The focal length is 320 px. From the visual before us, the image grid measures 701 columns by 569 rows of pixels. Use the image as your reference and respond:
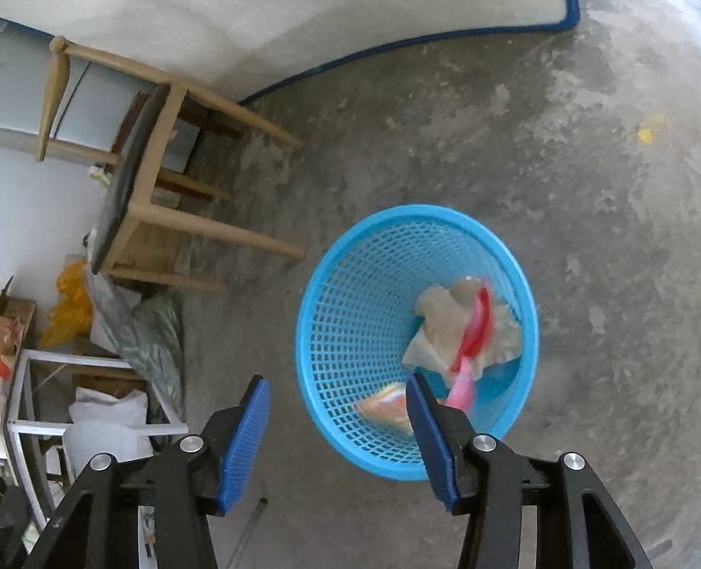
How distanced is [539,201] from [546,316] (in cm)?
15.5

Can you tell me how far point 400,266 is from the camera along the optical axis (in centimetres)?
36.6

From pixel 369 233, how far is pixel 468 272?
0.467ft

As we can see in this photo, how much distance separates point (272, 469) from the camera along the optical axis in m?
0.610

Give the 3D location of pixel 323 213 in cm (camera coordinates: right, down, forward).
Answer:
(-5.4, -14.5, 64.0)

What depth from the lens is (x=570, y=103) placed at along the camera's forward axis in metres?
0.341

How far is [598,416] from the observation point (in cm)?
27.2

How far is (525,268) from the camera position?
0.373 meters

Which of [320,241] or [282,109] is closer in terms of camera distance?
[320,241]

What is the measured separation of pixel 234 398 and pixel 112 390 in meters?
1.001

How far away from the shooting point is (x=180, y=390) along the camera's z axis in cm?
94.2

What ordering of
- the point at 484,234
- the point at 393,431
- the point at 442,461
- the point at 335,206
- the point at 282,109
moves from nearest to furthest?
the point at 442,461
the point at 484,234
the point at 393,431
the point at 335,206
the point at 282,109

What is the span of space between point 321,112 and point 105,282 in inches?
40.17

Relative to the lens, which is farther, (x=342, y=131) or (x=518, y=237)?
(x=342, y=131)

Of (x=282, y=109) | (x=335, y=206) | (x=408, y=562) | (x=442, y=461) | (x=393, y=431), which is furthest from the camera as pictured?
(x=282, y=109)

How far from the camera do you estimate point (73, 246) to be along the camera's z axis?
4.494ft

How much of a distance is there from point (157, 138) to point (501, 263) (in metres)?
0.521

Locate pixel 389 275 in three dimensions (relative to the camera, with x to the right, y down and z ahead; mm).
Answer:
(46, -11, 372)

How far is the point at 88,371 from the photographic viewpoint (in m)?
1.151

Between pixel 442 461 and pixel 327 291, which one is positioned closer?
pixel 442 461

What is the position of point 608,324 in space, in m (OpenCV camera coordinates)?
(0.313, 0.041, 0.289)

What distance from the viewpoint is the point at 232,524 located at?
2.222 feet

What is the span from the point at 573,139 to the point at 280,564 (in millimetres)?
1042
